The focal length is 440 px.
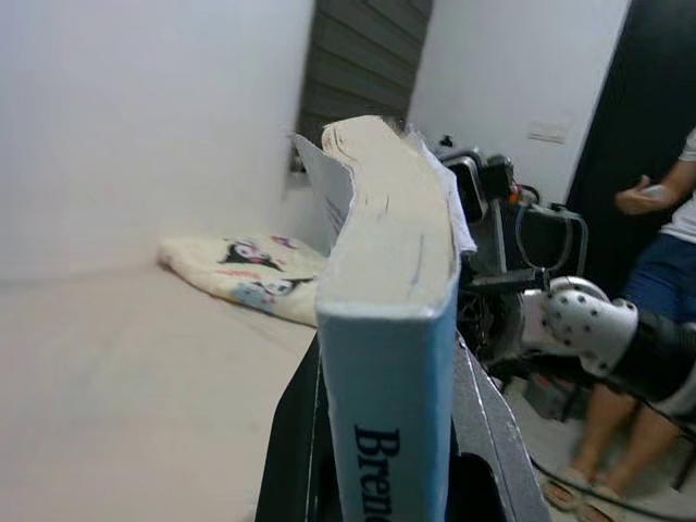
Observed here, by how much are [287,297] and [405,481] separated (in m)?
1.051

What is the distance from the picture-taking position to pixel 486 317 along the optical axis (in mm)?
275

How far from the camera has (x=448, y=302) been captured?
5.5cm

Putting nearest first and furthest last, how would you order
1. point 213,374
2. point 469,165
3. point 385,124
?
point 385,124 < point 469,165 < point 213,374

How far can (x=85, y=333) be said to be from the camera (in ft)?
2.995

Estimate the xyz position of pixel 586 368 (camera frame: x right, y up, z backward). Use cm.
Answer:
(18.3, -8.4, -34.0)

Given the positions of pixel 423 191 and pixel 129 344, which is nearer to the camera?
pixel 423 191

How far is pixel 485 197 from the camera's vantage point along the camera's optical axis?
27.3cm

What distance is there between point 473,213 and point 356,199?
0.711 ft

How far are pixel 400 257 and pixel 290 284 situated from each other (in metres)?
1.168

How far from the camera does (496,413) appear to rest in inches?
2.80

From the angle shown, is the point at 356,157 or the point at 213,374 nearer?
the point at 356,157

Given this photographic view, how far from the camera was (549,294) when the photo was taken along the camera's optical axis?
33.6cm

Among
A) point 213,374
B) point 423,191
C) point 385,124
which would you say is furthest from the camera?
point 213,374

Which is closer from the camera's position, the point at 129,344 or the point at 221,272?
the point at 129,344

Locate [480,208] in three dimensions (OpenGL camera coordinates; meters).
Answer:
(0.080, 0.032, -0.271)

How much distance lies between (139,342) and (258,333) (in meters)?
0.254

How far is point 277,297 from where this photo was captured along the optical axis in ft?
3.635

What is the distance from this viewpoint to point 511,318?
0.286 metres

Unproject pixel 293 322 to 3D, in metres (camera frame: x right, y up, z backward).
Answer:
(-0.145, -0.160, -1.137)

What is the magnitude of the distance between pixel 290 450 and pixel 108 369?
0.890 m

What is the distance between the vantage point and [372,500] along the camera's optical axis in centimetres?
6.3
